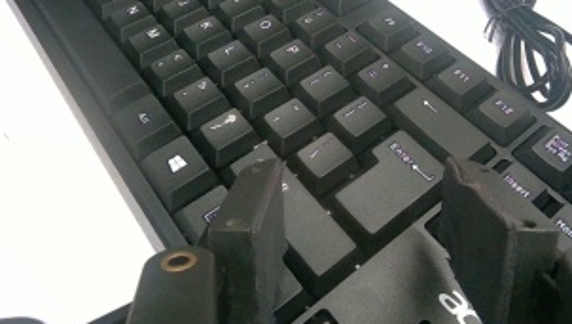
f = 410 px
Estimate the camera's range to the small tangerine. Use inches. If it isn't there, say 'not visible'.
not visible

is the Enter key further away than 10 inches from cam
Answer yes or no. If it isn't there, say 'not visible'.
no

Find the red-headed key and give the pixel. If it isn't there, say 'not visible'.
not visible

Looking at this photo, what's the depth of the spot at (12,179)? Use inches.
6.2 inches or so.

